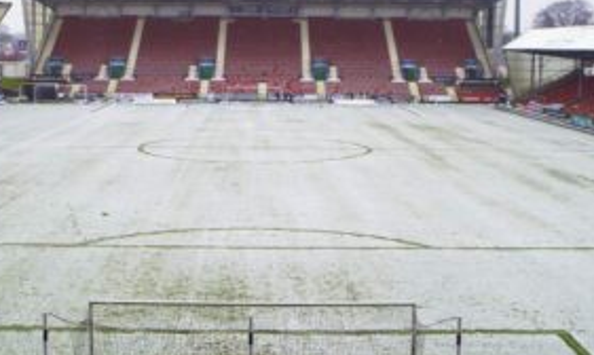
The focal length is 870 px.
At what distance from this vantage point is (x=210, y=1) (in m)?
76.2

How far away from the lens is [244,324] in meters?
14.6

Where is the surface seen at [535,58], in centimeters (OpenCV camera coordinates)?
(1748, -880, 6481)

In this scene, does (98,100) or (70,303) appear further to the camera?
(98,100)

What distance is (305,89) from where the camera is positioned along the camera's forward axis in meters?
68.4

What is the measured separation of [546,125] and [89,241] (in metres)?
36.5

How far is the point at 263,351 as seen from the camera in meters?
13.6

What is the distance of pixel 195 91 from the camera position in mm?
67610

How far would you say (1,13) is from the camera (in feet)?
206

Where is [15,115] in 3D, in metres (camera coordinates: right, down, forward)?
(-17.47, -3.87, 53.24)

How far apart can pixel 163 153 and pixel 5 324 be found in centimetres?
2181

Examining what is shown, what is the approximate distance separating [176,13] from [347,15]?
50.4ft

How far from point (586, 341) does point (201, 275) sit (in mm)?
7275

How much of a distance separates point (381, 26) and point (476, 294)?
62599mm

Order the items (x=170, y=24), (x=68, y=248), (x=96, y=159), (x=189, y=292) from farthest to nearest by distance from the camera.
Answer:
(x=170, y=24), (x=96, y=159), (x=68, y=248), (x=189, y=292)

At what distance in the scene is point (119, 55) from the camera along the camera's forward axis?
236 feet

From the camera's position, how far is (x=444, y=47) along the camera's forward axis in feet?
244

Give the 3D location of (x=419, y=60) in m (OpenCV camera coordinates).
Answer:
(10.13, -9.77, 72.78)

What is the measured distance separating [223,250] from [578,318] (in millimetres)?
7774

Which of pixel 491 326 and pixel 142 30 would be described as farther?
pixel 142 30

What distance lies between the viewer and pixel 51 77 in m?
68.8

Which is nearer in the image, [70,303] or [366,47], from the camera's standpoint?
[70,303]

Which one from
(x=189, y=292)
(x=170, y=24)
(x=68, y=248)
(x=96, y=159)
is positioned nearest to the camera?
(x=189, y=292)
